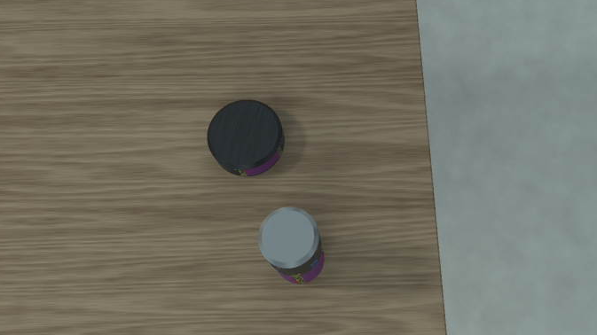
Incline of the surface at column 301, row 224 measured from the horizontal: 0°
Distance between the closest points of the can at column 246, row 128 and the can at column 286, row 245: 8 cm
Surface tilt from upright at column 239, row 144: 90°
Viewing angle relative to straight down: 18°
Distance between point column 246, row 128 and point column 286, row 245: 19 cm
